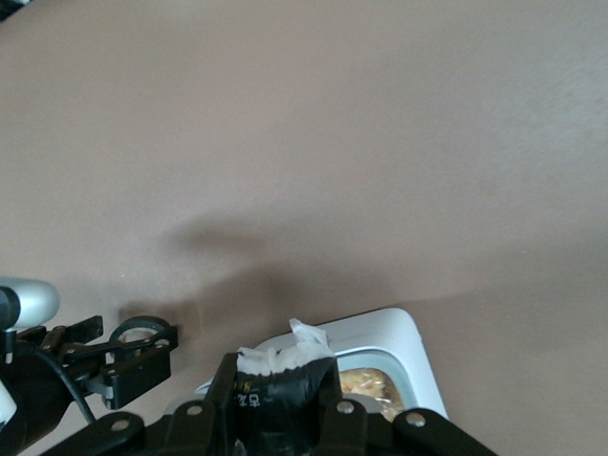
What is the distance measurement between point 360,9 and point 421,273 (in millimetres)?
215

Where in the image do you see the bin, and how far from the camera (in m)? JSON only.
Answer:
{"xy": [393, 334], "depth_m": 0.248}

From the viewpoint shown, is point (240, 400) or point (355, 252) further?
point (355, 252)

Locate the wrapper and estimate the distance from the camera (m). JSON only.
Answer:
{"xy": [278, 399], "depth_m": 0.126}

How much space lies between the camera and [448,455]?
0.093m

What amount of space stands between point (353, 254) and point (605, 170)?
0.617 feet

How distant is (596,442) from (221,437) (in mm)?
307

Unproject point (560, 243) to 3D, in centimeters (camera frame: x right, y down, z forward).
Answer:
(18.4, 1.1, 28.8)

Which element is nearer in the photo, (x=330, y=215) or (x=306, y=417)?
(x=306, y=417)

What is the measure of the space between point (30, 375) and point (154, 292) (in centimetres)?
14.7

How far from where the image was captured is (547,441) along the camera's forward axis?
11.82 inches

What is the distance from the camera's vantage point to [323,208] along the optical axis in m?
0.341

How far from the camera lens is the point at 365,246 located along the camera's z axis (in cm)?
33.2

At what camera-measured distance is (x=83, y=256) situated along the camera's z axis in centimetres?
42.7

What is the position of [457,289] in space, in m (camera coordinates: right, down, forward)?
(0.119, 0.048, 0.312)

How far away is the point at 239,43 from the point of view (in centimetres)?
35.5

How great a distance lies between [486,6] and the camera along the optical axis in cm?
29.2

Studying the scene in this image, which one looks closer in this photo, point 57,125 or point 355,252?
point 355,252

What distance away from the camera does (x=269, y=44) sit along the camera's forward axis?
0.347 metres
